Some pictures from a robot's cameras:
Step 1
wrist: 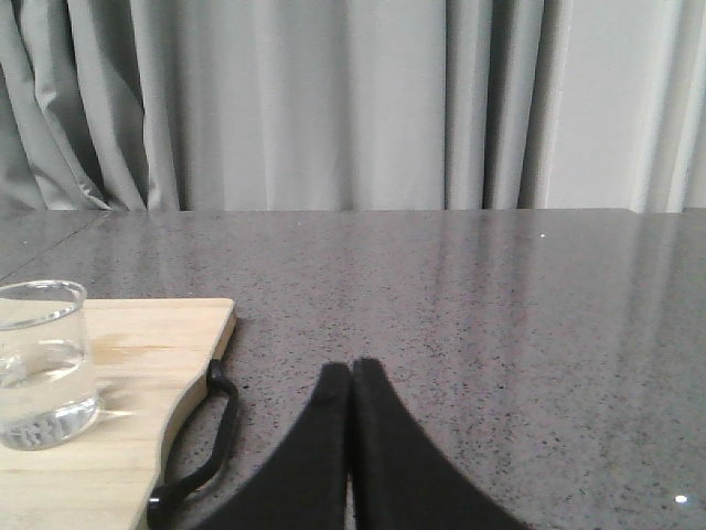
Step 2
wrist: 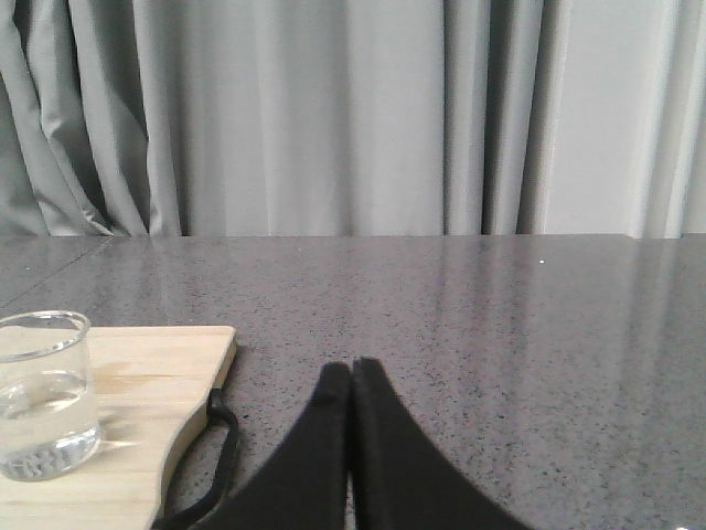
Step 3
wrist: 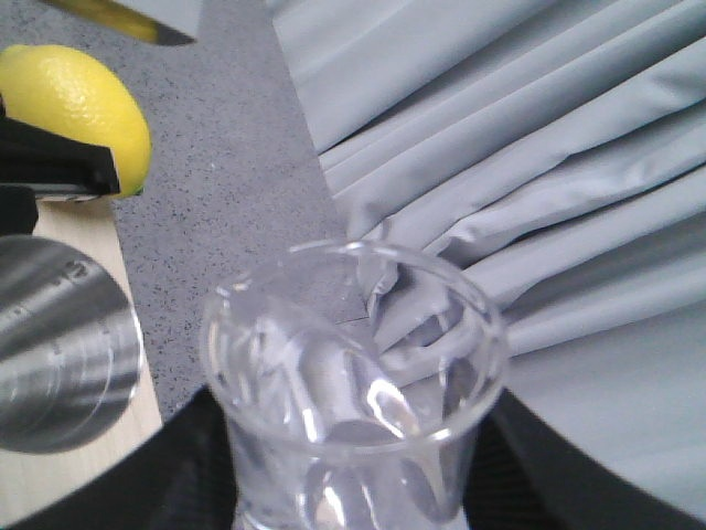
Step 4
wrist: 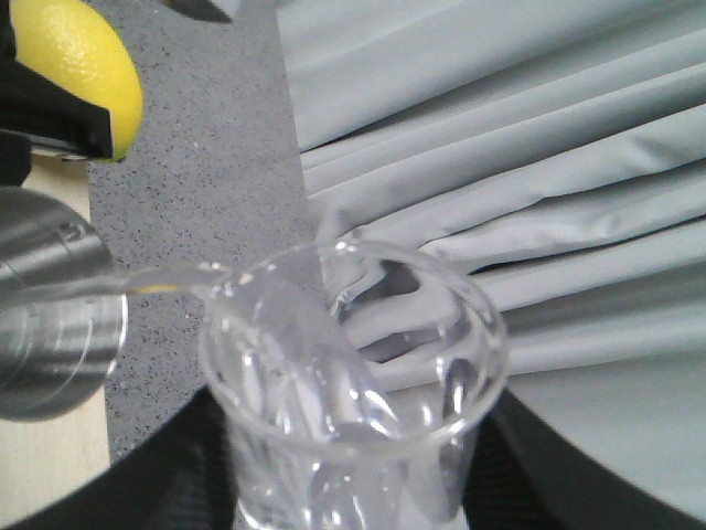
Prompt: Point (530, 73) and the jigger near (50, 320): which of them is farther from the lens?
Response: Point (530, 73).

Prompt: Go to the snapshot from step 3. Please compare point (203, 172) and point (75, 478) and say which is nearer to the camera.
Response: Point (75, 478).

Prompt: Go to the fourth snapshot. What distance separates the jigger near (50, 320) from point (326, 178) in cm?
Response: About 51.0 centimeters.

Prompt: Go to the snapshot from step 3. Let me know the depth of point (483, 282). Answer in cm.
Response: About 53.0 centimeters.

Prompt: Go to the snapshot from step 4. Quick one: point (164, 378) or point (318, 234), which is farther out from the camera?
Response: Point (318, 234).

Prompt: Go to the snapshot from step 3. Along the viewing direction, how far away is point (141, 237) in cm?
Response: About 36.7 centimeters.

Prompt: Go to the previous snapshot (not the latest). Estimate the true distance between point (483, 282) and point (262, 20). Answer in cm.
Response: About 40.7 centimeters.

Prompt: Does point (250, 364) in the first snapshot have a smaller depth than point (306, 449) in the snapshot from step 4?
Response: No.

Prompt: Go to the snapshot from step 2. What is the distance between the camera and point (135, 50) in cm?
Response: About 65.3 centimeters.

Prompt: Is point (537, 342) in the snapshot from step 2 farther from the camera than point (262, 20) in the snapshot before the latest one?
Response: No.

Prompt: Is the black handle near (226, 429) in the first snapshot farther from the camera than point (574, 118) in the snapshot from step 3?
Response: No.

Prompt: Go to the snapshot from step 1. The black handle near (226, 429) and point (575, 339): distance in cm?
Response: About 24.0 centimeters.

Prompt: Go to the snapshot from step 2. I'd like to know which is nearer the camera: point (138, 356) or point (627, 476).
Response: Point (627, 476).

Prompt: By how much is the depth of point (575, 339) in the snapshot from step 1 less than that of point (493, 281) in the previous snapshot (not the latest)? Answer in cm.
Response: 15.3 centimeters.

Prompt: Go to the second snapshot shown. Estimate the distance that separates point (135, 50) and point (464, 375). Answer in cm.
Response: About 55.1 centimeters.

